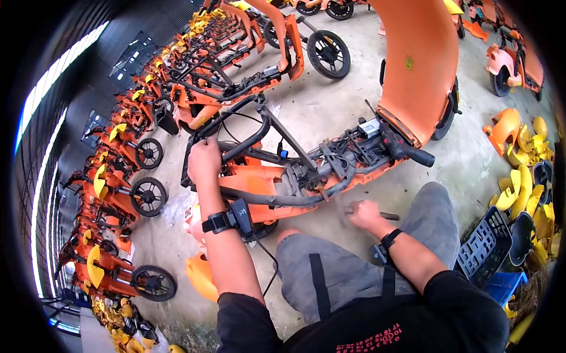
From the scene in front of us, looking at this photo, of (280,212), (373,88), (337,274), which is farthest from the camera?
(373,88)

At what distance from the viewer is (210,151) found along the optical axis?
340mm

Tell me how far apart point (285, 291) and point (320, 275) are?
0.12m

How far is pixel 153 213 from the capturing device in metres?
1.30

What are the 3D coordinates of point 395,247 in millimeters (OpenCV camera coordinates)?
(275, 169, 401)

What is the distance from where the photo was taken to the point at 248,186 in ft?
2.04

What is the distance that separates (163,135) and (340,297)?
2699 mm

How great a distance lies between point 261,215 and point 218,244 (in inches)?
12.83

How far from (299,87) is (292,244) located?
1086 mm

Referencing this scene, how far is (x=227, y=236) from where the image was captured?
1.001ft

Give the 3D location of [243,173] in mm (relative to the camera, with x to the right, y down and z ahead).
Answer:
(-182, -36, 680)

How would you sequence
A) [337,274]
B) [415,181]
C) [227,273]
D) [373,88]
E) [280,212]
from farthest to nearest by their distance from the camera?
[373,88], [415,181], [280,212], [337,274], [227,273]

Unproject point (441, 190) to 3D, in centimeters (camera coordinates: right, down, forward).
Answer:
(48.5, 2.4, 43.5)

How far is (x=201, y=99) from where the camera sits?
1.11 metres

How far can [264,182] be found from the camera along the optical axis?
0.69 metres

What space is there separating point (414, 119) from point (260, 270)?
919mm

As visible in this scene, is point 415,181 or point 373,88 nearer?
point 415,181

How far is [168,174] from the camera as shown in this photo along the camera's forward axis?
1433mm

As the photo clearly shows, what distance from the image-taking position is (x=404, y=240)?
1.282 feet

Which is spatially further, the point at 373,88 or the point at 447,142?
the point at 373,88

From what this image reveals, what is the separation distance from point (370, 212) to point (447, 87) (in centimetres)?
46.6

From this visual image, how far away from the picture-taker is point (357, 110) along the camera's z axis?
948mm
